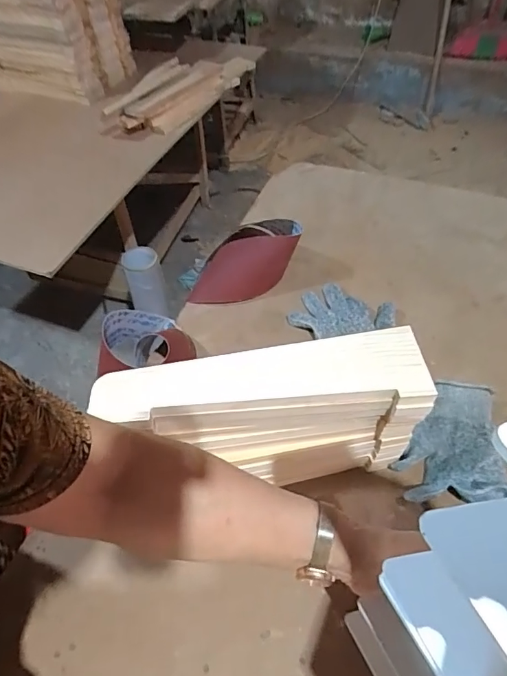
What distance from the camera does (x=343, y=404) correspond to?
405mm

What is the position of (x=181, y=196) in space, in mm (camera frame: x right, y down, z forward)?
(-356, -703, 2215)

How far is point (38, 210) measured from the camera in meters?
1.314

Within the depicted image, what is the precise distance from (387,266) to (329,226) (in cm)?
13.9

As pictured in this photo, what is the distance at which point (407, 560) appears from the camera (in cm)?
27.6

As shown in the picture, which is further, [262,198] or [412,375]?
[262,198]

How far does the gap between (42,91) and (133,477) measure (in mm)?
1443

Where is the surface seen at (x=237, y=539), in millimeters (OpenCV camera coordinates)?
(-12, 149, 330)

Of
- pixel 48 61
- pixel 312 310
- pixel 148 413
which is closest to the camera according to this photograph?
pixel 148 413

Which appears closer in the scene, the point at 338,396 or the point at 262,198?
the point at 338,396

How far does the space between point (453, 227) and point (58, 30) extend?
109.4cm

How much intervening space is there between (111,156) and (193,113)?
31.6cm

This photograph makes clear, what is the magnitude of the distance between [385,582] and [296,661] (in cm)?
19.7

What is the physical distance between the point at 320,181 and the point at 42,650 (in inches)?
33.66

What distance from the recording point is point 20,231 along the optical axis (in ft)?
4.252

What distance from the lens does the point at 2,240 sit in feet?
4.261

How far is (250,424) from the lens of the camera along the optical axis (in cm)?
42.0

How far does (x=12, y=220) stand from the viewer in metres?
1.305

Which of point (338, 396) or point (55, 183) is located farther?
point (55, 183)

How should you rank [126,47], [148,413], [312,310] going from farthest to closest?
[126,47], [312,310], [148,413]

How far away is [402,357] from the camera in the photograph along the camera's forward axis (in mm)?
416

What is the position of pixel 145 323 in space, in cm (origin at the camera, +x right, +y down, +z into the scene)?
(-15.9, -2.1, 65.9)

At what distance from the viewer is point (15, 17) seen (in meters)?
1.171
